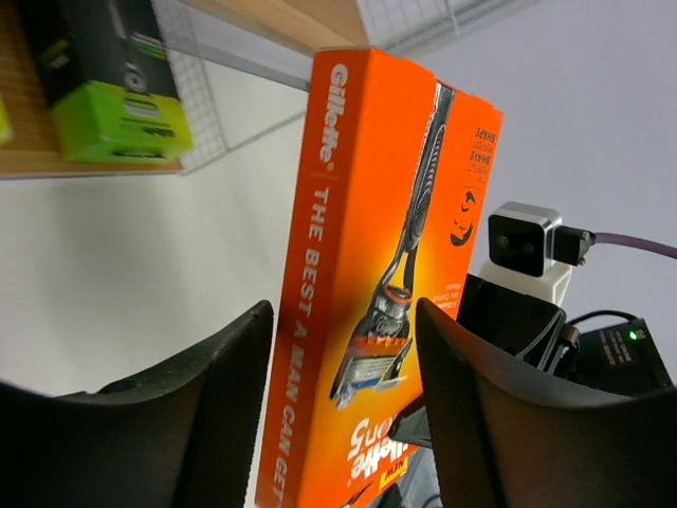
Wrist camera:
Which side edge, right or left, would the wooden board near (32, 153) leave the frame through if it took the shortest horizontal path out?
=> left
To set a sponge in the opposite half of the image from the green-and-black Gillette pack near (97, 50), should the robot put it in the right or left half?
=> right
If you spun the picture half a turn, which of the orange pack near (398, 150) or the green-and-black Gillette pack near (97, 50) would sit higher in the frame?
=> the orange pack
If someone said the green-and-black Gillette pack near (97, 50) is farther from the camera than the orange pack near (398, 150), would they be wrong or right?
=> right
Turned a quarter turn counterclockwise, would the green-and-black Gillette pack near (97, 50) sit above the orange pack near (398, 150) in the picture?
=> no
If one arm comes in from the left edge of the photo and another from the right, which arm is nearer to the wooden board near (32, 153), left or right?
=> left
